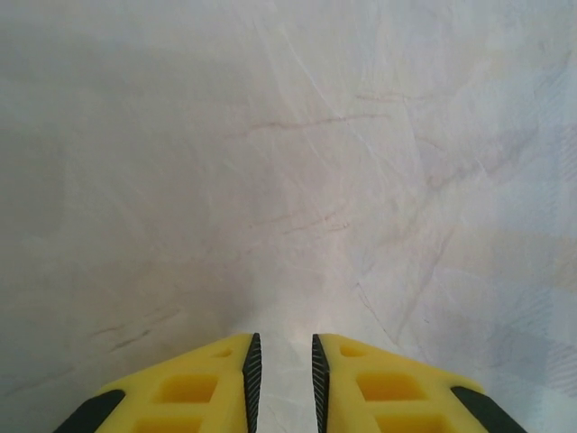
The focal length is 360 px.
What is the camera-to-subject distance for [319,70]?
0.365ft

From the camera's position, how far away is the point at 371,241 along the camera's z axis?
13.5 cm

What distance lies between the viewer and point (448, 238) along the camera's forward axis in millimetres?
175

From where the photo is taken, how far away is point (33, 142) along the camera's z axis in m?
0.067

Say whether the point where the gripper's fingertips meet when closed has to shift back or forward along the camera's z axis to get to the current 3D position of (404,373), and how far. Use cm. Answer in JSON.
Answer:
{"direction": "back", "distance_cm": 2.4}

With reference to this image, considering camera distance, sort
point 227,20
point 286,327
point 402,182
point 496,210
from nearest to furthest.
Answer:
point 227,20, point 286,327, point 402,182, point 496,210

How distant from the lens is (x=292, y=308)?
0.112m

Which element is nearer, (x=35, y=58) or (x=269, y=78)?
(x=35, y=58)

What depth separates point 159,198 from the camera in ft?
0.271

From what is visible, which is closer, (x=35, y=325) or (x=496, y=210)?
(x=35, y=325)

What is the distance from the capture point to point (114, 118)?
0.075 metres

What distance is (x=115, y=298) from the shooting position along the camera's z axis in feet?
0.256

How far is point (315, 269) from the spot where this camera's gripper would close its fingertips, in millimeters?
32

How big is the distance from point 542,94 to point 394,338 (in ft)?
0.706

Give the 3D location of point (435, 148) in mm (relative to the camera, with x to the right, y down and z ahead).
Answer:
(68, -31, 159)

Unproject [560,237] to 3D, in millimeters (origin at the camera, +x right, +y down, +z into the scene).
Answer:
(243, 18, 307)

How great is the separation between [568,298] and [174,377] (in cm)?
40.6

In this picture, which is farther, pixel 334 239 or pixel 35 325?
pixel 334 239

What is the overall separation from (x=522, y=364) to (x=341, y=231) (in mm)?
243

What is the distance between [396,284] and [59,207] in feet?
0.408

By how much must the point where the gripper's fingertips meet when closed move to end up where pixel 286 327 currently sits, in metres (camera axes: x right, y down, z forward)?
(0.000, -0.001, 0.018)

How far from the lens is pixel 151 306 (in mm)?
83

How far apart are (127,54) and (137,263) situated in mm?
46

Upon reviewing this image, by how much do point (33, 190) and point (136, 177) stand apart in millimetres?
19

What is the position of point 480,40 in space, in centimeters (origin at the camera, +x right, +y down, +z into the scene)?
(10.1, -9.1, 17.9)

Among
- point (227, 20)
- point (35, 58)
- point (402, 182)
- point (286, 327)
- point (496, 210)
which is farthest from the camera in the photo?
point (496, 210)

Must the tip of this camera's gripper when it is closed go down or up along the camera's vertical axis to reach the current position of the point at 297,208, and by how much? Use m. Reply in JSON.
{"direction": "up", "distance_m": 0.038}
